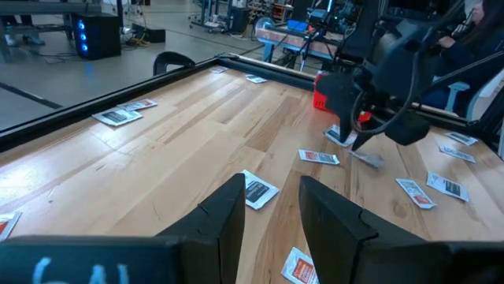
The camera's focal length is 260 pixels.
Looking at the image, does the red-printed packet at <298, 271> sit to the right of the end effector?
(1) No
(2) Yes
2
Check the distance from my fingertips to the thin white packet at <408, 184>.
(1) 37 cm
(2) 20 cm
1
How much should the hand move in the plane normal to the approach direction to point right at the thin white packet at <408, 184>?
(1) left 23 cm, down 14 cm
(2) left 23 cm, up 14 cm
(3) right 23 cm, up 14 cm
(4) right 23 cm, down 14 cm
4
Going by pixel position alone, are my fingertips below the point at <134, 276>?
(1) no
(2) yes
1
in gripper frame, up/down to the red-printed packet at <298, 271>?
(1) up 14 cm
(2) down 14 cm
2
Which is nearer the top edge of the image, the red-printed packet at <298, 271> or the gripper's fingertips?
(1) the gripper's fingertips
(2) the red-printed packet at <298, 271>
1
